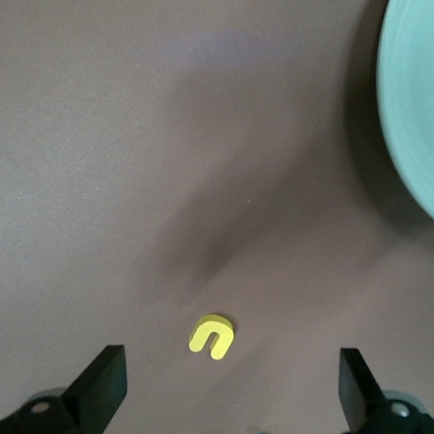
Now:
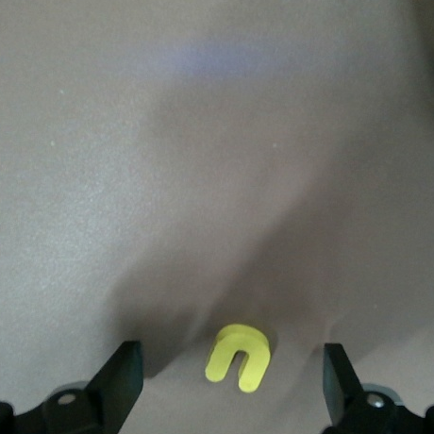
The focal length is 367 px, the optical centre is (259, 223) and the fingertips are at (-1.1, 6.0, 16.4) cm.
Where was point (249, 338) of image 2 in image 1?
[220, 324]
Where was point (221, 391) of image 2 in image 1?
[198, 358]
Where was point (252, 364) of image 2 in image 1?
[221, 341]
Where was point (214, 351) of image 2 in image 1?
[196, 331]
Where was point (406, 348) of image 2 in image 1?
[323, 334]
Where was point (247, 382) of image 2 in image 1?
[217, 353]
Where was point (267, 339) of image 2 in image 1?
[232, 325]
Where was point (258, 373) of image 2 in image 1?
[225, 347]
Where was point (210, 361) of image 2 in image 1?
[193, 338]
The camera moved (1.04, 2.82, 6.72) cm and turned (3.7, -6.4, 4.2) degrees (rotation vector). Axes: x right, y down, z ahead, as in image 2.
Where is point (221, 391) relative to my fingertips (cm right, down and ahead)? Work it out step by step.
Match in image 1: (198, 358)
Lens distortion: small
Without the rotation = (198, 358) rotated by (-3.7, 6.4, -4.2) degrees = (249, 387)
Shift in x = 249 - 221 = 28 px
Pixels from centre = 249 - 259 = -10 px
Depth = (focal length * move right - pixels from centre * move ahead) / shift = (367 * 1.04 - (-10) * 6.72) / 28 = (381.68 - (-67.2)) / 28 = 448.88 / 28 = 16.0 cm
Right of the camera = (x - centre x) * depth / focal length = (221 - 259) * 16.0 / 367 = -1.7 cm
Down from the camera = (y - centre y) * depth / focal length = (391 - 223) * 16.0 / 367 = 7.3 cm
Offset = (right, down, depth) - fingertips = (-1.7, 7.3, 16.0) - (-1.1, 6.0, 16.4) = (-0.6, 1.3, -0.4) cm
Between the fingers? maybe
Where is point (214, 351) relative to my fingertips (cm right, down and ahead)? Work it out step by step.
Match in image 1: (196, 331)
Lens distortion: small
Without the rotation = (196, 331) rotated by (-3.7, 6.4, -4.2) degrees = (246, 359)
Shift in x = 246 - 214 = 32 px
Pixels from centre = 246 - 259 = -13 px
Depth = (focal length * move right - pixels from centre * move ahead) / shift = (367 * 1.04 - (-13) * 6.72) / 32 = (381.68 - (-87.36)) / 32 = 469.04 / 32 = 14.7 cm
Right of the camera = (x - centre x) * depth / focal length = (214 - 259) * 14.7 / 367 = -1.8 cm
Down from the camera = (y - centre y) * depth / focal length = (351 - 223) * 14.7 / 367 = 5.1 cm
Offset = (right, down, depth) - fingertips = (-1.8, 5.1, 14.7) - (-1.1, 6.0, 16.4) = (-0.7, -0.9, -1.7) cm
Between the fingers? yes
